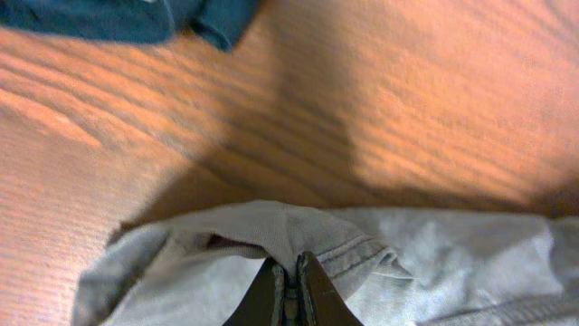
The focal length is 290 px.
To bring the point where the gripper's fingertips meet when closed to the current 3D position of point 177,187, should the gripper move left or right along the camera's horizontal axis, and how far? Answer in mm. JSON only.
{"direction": "left", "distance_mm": 71}

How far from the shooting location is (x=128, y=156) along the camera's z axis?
17.9 centimetres

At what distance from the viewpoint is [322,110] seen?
209 millimetres

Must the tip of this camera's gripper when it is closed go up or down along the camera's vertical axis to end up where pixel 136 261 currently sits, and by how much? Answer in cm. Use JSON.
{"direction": "down", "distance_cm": 2.4}

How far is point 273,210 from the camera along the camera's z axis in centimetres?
19.1

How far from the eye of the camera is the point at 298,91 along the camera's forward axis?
0.675ft

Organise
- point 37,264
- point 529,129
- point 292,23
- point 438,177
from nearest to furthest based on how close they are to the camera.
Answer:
point 37,264 < point 292,23 < point 438,177 < point 529,129

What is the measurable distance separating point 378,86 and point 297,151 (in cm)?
8.1

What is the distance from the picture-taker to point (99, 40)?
14.5 centimetres

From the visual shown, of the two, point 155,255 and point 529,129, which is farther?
point 529,129

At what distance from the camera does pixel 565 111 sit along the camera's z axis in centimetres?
26.2

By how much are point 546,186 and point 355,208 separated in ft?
0.597

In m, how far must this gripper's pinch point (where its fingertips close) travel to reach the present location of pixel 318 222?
0.098

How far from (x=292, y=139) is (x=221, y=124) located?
1.93 inches

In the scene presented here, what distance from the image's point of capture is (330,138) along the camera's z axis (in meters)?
0.210

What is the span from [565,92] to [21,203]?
16.62 inches

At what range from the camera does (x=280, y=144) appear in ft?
0.661

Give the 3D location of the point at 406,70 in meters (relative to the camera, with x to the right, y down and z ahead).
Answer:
(0.089, -0.072, 0.226)

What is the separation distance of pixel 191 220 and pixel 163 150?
0.156 feet

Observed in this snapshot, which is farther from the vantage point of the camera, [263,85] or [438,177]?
[438,177]

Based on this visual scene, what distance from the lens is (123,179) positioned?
17.8 cm

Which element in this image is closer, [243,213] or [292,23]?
[243,213]

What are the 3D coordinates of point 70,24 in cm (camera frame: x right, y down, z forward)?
(-11.0, -6.9, 14.4)

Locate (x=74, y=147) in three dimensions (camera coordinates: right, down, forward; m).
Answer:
(-0.129, -0.010, 0.173)

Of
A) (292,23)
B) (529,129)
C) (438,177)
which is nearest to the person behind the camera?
(292,23)

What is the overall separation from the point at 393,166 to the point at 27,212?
0.236 meters

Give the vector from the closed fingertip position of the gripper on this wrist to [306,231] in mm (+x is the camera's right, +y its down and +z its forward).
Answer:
(10, 10, 93)
